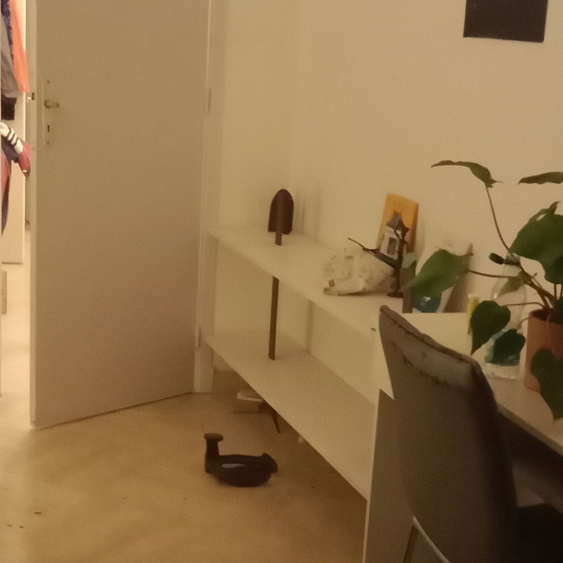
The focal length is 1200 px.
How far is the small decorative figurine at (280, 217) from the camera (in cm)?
364.2
